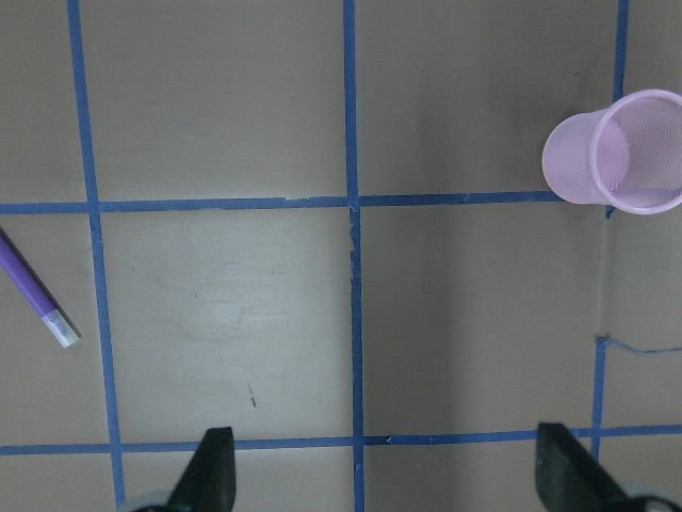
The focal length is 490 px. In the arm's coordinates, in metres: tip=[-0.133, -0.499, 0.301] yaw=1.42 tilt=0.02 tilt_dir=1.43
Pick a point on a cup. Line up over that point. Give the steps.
Cup: pixel (617, 159)
Spot straight below the gripper: (351, 281)
Gap right in the picture ~ 0.245 m
Gap up in the picture ~ 0.108 m
Picture right, in the arm's axes = (cos(yaw), sin(yaw)) = (cos(1.42), sin(1.42)) = (0.150, 0.989)
Picture up, in the arm's axes = (-sin(yaw), cos(yaw)) = (-0.989, 0.150)
Move = gap right * picture right + gap up * picture up = 0.245 * (0.150, 0.989) + 0.108 * (-0.989, 0.150) = (-0.070, 0.259) m
New position = tip + move = (-0.133, -0.499) + (-0.070, 0.259) = (-0.203, -0.240) m
Distance to move = sqrt((-0.070)**2 + 0.259**2) = 0.268 m
Lined up to begin with (within 0.02 m)? 0.268 >= 0.02, so no
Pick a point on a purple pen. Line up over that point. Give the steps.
Purple pen: pixel (37, 290)
Spot straight below the gripper: (351, 281)
Gap right in the picture ~ -0.293 m
Gap up in the picture ~ -0.001 m
Picture right, in the arm's axes = (cos(yaw), sin(yaw)) = (cos(1.42), sin(1.42)) = (0.150, 0.989)
Picture up, in the arm's axes = (-sin(yaw), cos(yaw)) = (-0.989, 0.150)
Move = gap right * picture right + gap up * picture up = -0.293 * (0.150, 0.989) + (-0.001) * (-0.989, 0.150) = (-0.043, -0.290) m
New position = tip + move = (-0.133, -0.499) + (-0.043, -0.290) = (-0.176, -0.789) m
Distance to move = sqrt((-0.043)**2 + (-0.290)**2) = 0.293 m
Lined up to begin with (within 0.02 m)? 0.293 >= 0.02, so no
